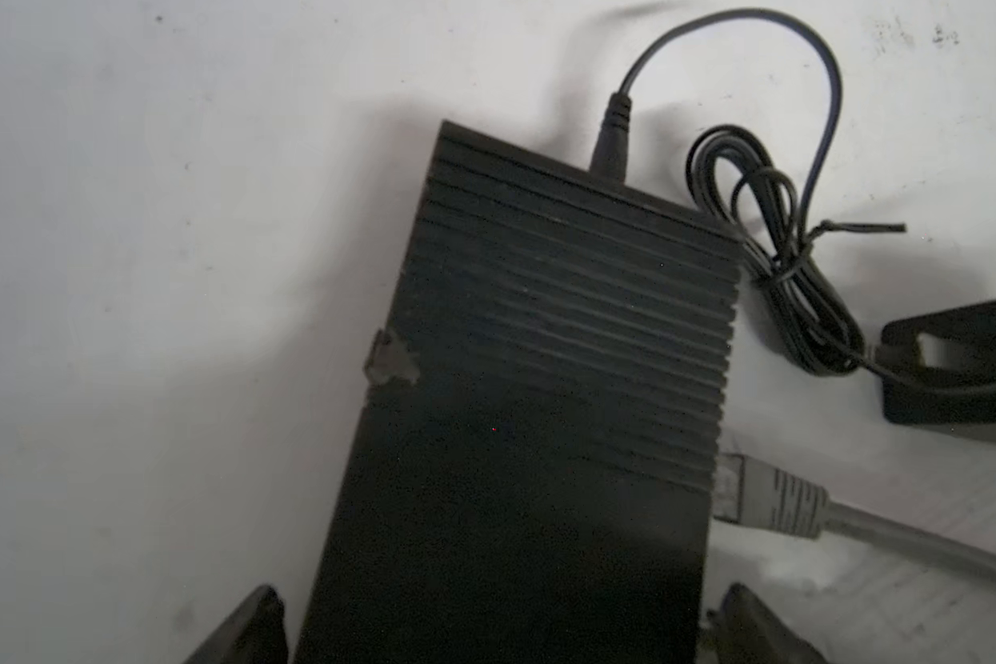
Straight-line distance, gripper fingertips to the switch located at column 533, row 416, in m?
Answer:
0.033 m, roughly.
